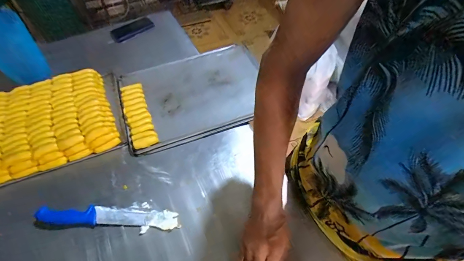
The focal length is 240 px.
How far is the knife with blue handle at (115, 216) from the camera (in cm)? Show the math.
Endpoints: (34, 214), (177, 217)
True size ≈ 32.0 cm
Size in pixels = √((177 - 34)² + (217 - 214)²) = 143 px
Distance from the camera = focal length × true size / size in pixels = 240 × 32.0 / 143 = 53.7 cm
